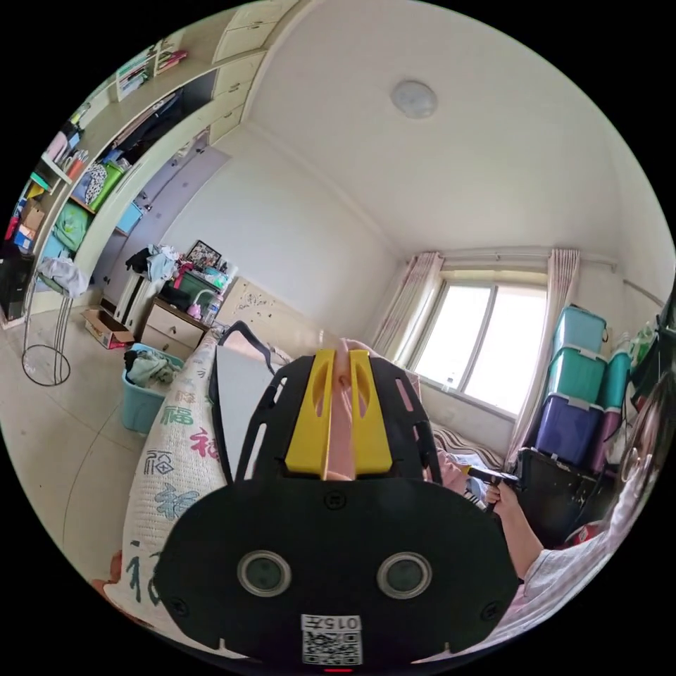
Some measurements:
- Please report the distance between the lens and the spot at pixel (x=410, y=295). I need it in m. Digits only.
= 2.80
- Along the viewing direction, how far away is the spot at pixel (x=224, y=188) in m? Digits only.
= 1.76
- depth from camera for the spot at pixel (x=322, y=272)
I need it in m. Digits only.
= 2.69
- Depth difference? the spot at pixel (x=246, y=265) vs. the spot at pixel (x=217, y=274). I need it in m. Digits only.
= 0.40
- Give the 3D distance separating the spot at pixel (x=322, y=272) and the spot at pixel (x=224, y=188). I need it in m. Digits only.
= 1.80
